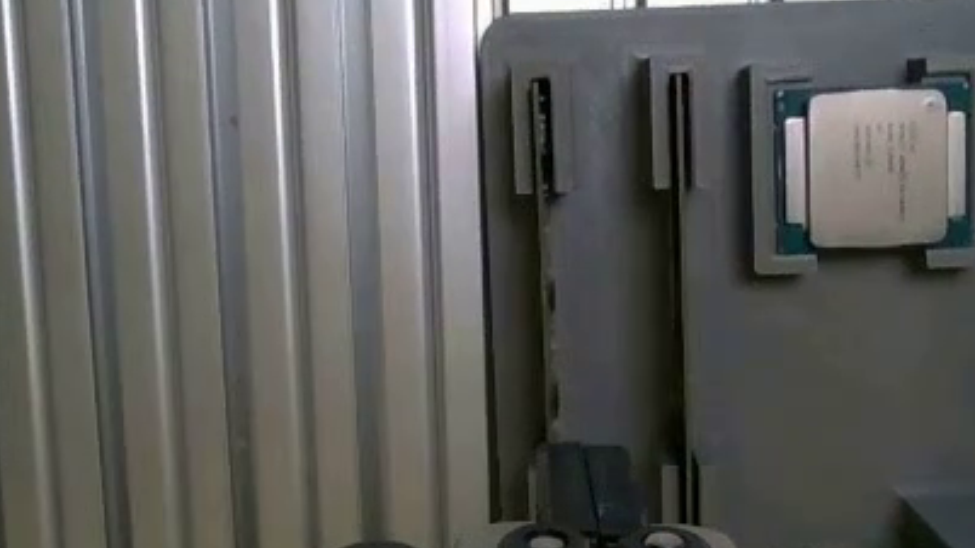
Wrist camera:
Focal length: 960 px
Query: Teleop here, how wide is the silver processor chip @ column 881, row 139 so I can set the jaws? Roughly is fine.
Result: That'd be about 0.04 meters.
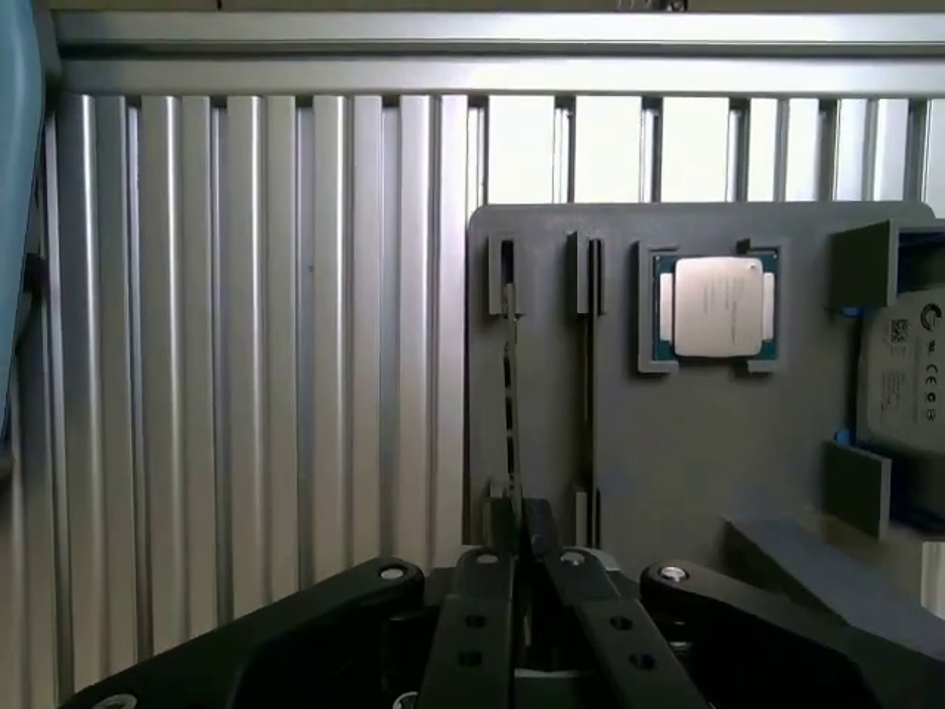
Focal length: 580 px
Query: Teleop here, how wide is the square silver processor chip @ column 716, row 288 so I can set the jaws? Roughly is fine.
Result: That'd be about 0.04 meters.
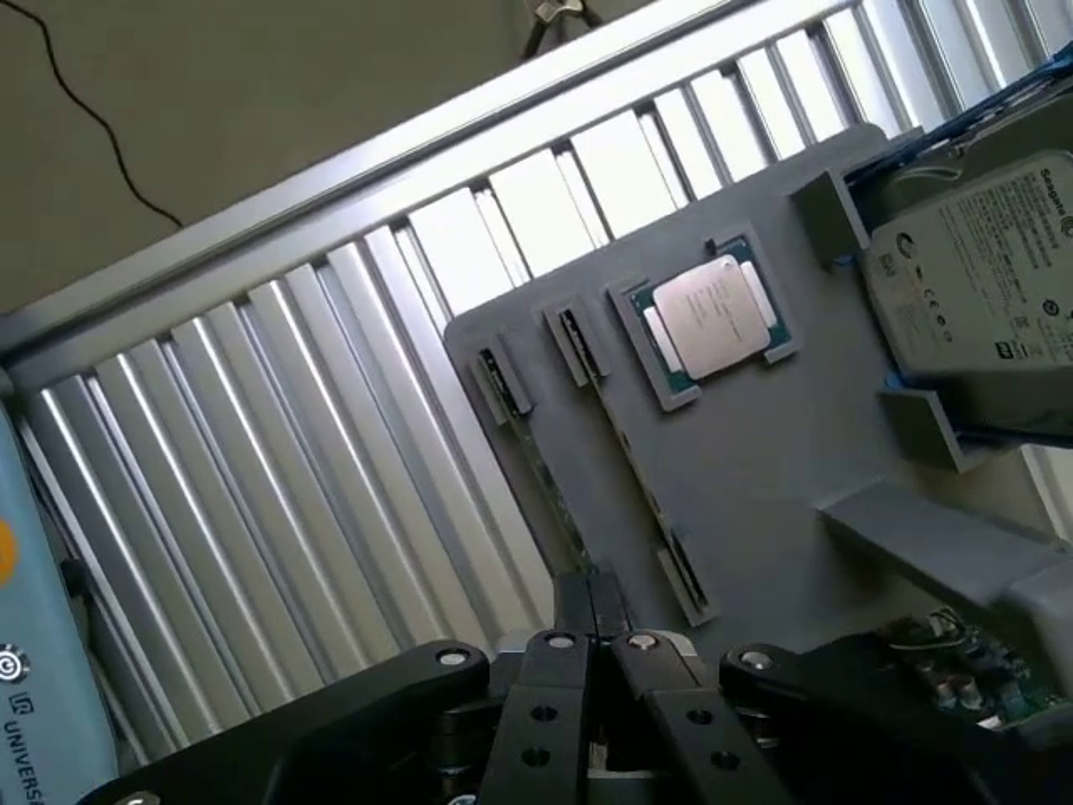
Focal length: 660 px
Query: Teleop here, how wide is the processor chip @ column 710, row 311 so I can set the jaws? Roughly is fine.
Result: That'd be about 0.04 meters.
